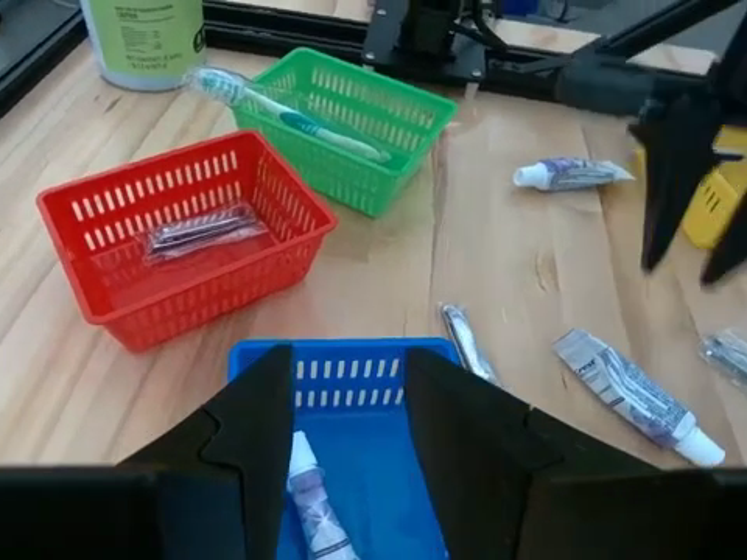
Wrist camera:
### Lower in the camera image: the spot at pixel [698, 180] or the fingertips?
The fingertips.

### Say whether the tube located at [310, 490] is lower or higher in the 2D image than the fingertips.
Lower.

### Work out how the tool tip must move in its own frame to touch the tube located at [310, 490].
Left 0.008 m, then down 0.113 m, then forward 0.089 m.

